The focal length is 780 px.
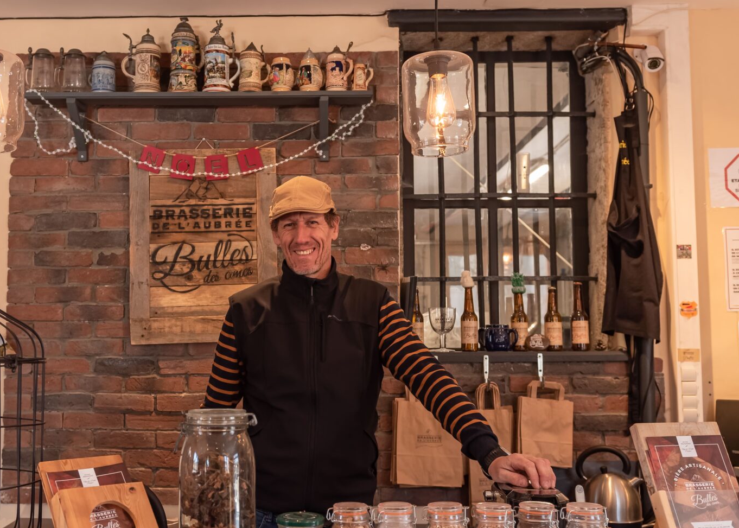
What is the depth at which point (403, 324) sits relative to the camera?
6.73 feet

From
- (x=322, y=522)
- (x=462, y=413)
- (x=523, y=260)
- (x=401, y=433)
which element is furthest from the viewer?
(x=523, y=260)

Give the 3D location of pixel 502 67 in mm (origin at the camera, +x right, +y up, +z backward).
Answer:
(616, 915, -3698)

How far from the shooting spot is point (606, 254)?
10.8 ft

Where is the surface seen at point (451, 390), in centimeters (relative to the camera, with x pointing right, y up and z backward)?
(19, -29, -181)

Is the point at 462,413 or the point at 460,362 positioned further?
the point at 460,362

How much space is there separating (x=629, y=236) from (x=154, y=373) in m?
1.99

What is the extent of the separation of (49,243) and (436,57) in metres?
1.94

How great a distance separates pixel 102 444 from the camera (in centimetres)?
304

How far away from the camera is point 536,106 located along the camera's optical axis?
12.1ft

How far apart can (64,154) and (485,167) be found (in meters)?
1.86

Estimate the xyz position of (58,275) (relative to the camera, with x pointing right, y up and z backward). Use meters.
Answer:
(-1.28, -0.05, -3.13)

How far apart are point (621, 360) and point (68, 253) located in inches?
90.9

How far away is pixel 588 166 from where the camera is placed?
363 centimetres

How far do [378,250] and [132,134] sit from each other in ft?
3.71

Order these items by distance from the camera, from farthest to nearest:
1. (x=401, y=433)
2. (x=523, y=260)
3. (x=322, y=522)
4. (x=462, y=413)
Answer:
1. (x=523, y=260)
2. (x=401, y=433)
3. (x=462, y=413)
4. (x=322, y=522)

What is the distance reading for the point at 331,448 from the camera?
6.38ft

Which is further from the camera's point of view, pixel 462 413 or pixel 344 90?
pixel 344 90

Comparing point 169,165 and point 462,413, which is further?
point 169,165

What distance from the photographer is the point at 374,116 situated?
128 inches

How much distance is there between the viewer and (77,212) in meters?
3.15

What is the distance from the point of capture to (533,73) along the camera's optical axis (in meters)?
3.69

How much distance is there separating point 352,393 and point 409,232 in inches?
64.3
